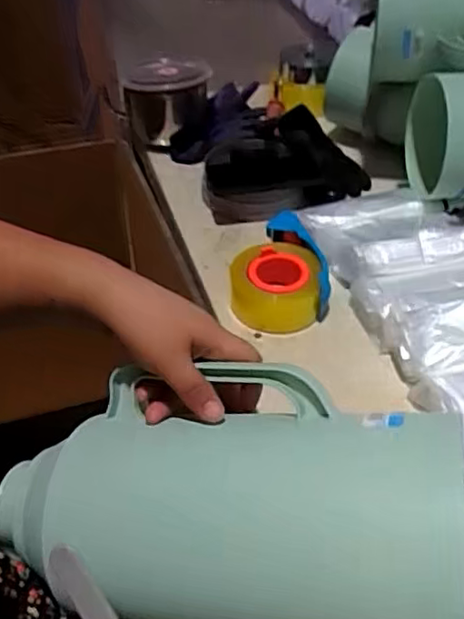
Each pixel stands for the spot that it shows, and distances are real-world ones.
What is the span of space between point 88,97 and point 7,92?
18.6 centimetres

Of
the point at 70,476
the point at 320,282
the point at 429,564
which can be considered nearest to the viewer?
the point at 429,564

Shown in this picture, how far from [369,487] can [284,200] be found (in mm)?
566

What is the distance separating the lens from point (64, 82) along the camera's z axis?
153.2cm

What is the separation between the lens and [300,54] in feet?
3.57

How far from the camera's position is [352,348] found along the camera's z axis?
0.73 meters

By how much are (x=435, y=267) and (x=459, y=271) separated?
30 millimetres

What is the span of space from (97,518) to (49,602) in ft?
0.32

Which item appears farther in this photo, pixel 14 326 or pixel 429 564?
pixel 14 326

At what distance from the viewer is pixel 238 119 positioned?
1.03 m

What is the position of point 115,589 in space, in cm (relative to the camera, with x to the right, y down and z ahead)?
(-8.3, 19.9, 43.1)

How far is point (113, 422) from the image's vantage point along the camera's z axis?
0.46 metres

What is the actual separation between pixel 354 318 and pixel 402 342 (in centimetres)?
8.9

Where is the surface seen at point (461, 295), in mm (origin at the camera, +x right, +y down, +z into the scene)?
(252, -15, 680)

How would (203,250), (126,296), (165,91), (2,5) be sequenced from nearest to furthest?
(126,296) → (203,250) → (165,91) → (2,5)

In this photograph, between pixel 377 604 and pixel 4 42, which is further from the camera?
pixel 4 42

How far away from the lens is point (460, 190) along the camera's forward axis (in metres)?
0.79

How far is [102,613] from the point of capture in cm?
39.2

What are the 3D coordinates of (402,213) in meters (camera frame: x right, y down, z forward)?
(0.221, -0.124, 0.807)

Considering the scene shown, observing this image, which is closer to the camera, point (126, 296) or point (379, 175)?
point (126, 296)

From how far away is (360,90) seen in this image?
0.99 m

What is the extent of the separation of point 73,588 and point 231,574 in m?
0.10

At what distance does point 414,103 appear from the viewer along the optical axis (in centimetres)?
79.4
